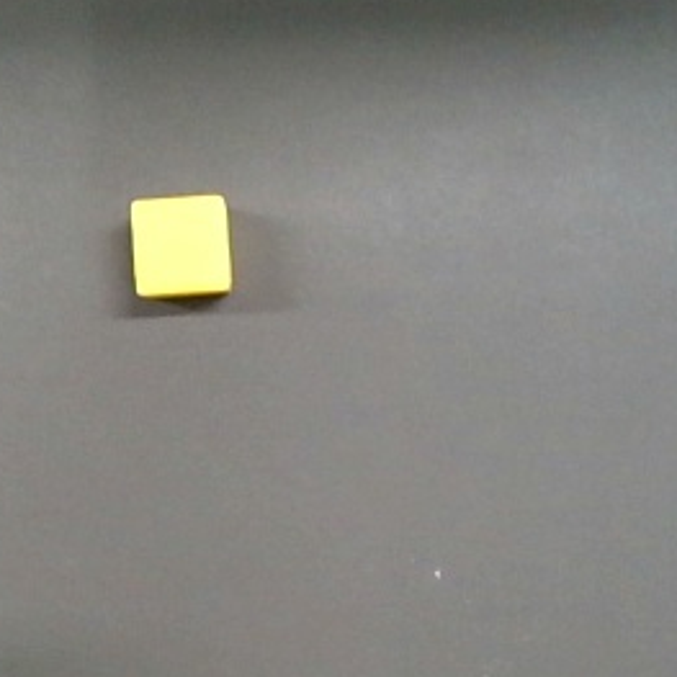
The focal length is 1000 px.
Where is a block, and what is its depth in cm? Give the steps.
Location: (178, 245)
Edge pixels: (179, 197), (184, 305)
Size in the image = sqrt((184 - 179)^2 + (305 - 197)^2) = 108 px
True size ≈ 5.7 cm
Distance = focal length * true size / size in the image = 1000 * 5.7 / 108 = 52.8 cm
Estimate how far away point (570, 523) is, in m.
0.585
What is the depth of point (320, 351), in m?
0.575
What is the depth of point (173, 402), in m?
0.582
